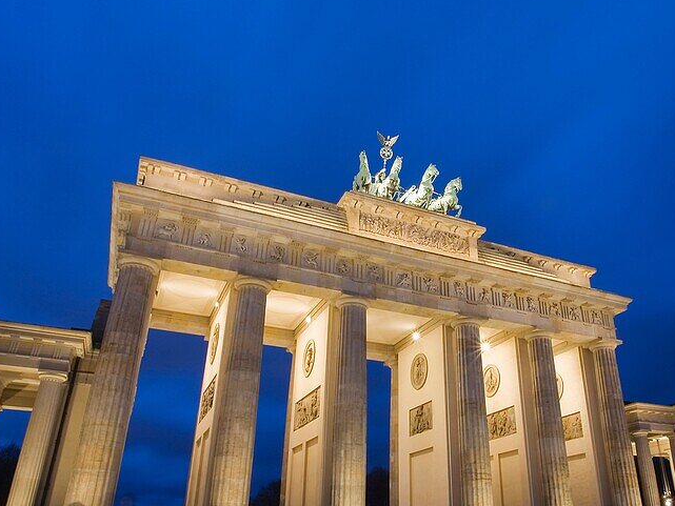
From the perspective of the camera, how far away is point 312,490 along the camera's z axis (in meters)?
22.6

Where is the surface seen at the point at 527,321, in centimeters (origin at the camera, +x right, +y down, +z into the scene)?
(974, 352, 2658)

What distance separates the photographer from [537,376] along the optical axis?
25715mm

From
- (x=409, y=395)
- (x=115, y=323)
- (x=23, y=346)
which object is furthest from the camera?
(x=409, y=395)

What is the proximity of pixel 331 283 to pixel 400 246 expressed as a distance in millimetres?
3805

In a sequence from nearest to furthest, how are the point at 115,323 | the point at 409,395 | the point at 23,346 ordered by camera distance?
the point at 115,323, the point at 23,346, the point at 409,395

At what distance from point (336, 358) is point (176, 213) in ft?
28.5

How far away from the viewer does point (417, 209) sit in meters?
27.0

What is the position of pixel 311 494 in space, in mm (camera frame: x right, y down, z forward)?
(-1001, 10102, 22674)

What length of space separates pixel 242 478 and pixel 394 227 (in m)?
13.0

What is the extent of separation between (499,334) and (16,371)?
73.0 feet

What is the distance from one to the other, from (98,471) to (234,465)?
409 centimetres

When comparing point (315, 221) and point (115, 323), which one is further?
point (315, 221)

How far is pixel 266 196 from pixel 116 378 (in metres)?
10.1

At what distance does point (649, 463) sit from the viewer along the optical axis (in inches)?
1186

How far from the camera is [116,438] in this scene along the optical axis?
1858cm

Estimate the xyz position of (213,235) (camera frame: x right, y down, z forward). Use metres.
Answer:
(-4.88, -0.69, 23.04)

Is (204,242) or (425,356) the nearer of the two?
(204,242)

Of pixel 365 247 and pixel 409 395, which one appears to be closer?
pixel 365 247

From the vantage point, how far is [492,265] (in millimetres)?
26869

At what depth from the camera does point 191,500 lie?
23058 millimetres

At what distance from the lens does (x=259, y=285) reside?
73.7 ft

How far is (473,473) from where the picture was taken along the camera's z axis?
22488 mm
